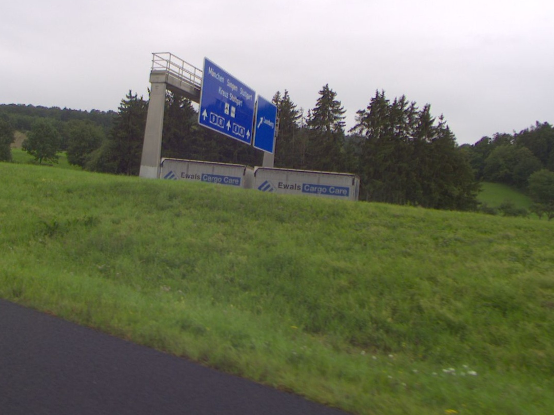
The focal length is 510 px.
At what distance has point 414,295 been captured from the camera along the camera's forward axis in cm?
864

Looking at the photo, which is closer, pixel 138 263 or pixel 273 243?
pixel 138 263

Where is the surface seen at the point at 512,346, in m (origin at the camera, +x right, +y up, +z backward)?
(3.05, -1.76, -7.22)

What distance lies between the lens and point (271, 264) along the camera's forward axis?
9.58 meters

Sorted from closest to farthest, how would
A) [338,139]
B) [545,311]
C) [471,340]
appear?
[471,340]
[545,311]
[338,139]

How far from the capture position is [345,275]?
9.14 m

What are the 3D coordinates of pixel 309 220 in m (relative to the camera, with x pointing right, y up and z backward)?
(0.81, -0.33, -13.78)

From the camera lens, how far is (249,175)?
133 feet

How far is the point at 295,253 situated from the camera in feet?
32.7

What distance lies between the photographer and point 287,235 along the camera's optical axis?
38.2 feet

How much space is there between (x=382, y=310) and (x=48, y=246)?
6.86 m

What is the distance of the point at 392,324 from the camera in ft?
25.9

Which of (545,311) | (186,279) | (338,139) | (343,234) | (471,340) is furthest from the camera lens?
(338,139)

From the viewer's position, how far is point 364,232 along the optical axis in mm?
12440

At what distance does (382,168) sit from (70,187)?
67.2 m

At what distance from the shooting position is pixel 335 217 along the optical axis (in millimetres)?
13567

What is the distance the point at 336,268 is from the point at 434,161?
7582 centimetres

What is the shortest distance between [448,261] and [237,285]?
14.0 ft

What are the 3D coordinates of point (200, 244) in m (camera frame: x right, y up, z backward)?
(-1.61, -0.75, -10.55)

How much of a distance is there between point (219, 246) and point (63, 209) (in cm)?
533

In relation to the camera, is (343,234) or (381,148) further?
(381,148)

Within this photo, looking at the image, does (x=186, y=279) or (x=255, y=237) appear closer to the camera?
(x=186, y=279)

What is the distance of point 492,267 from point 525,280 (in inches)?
54.4
